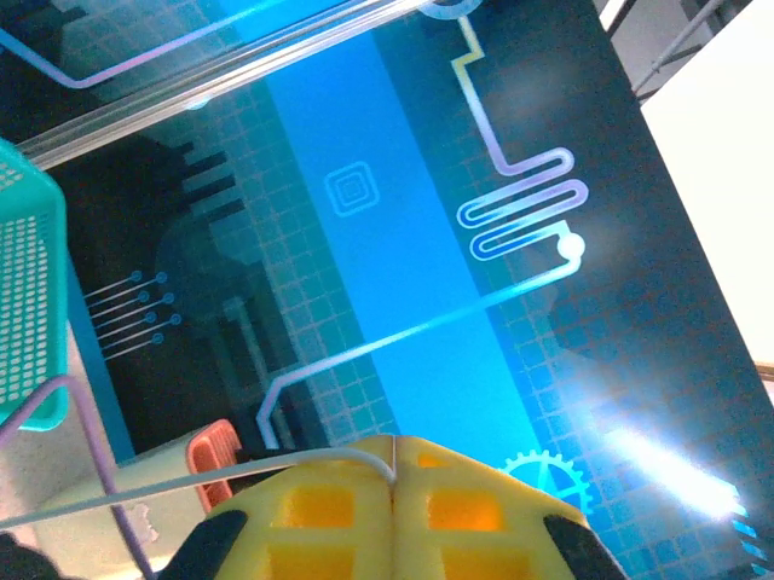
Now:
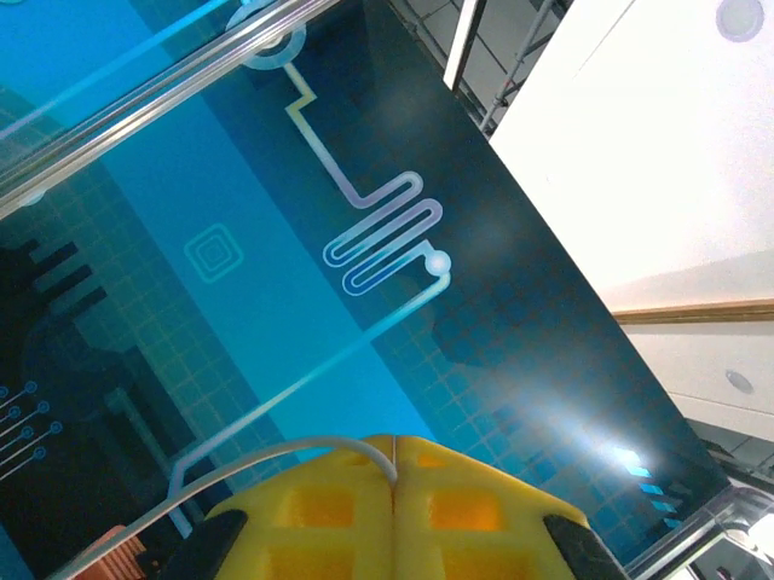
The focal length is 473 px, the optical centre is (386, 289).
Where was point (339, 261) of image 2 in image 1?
[472, 223]
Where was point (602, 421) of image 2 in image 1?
[707, 445]
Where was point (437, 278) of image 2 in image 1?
[566, 261]
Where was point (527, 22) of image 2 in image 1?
[673, 30]
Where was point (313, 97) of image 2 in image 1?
[481, 55]
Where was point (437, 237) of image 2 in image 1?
[576, 220]
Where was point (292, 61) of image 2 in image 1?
[467, 14]
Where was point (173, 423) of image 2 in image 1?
[280, 341]
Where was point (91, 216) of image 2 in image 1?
[245, 131]
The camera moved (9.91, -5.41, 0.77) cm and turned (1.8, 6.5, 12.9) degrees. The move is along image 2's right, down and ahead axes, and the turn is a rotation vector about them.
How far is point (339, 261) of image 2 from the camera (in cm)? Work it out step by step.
In image 1: (472, 223)
Lens distortion: small
Without the rotation = (472, 223) rotated by (-1.8, -6.5, -12.9) degrees = (403, 227)
Parallax in x = 403 − 339 = 64 px
Pixels from centre = 403 − 386 = 17 px
Depth = (focal length × move right − pixels from centre × move ahead) ÷ parallax = (473 × 9.91 − 17 × 0.77) ÷ 64 = (4687.43 − 13.09) ÷ 64 = 4674.34 ÷ 64 = 73.0 cm
